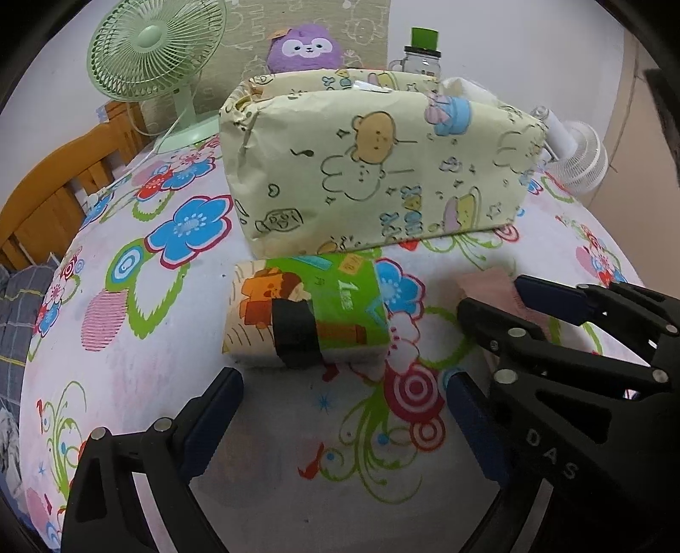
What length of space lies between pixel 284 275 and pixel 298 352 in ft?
0.122

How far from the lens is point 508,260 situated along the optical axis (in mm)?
165

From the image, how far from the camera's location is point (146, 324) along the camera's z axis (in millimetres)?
132

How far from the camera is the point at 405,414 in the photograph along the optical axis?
10.8 cm

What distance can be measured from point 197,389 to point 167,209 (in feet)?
0.622

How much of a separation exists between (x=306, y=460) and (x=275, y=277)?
3.28 inches

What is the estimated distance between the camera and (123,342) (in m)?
0.123

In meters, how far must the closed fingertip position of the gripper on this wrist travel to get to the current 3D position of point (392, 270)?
0.064

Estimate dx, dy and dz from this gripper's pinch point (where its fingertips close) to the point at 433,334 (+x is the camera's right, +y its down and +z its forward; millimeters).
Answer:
(48, -15, 0)

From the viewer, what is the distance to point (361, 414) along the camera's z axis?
108 millimetres

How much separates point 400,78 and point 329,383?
10.60 inches

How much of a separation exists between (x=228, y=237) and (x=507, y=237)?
0.717 feet

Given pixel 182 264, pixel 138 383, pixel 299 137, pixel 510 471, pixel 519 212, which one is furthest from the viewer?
pixel 519 212

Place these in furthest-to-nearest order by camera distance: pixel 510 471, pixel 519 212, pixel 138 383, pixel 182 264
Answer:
pixel 519 212
pixel 182 264
pixel 138 383
pixel 510 471

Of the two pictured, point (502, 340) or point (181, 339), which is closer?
point (502, 340)

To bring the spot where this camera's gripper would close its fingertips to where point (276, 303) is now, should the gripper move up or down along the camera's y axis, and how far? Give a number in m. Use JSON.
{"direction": "up", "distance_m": 0.032}

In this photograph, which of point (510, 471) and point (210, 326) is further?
point (210, 326)

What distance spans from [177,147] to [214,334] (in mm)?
380

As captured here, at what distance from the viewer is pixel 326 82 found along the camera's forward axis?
0.176 meters

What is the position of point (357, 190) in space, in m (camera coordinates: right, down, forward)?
(0.007, -0.050, 0.115)

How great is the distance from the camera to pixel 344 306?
0.110 meters

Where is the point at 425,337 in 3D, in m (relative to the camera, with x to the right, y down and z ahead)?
(0.042, 0.021, 0.130)

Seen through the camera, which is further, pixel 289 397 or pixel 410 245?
pixel 410 245

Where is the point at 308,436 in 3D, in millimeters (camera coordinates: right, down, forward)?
(-15, 61, 102)

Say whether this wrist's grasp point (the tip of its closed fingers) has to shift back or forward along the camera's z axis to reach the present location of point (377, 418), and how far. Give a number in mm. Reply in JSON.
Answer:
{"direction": "back", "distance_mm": 24}

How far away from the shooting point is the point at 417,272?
15.5 cm

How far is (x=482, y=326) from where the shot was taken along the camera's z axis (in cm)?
10.7
